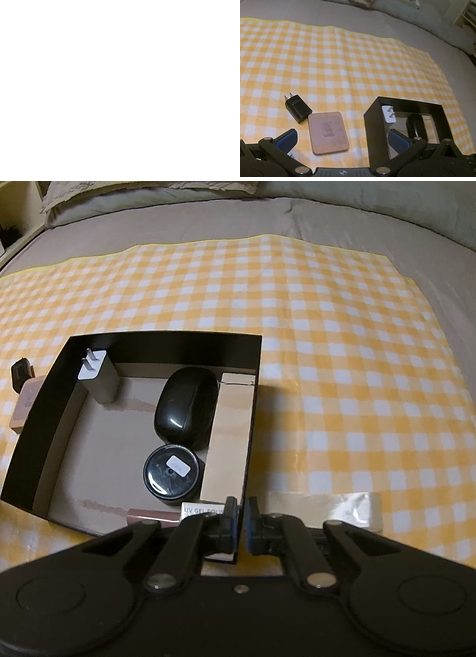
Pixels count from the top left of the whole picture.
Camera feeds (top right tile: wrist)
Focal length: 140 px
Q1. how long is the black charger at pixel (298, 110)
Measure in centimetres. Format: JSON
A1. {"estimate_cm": 5.0}

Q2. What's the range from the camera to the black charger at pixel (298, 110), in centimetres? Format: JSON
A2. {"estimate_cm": 23.3}

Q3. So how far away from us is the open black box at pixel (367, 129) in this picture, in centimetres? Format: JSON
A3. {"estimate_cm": 26.2}

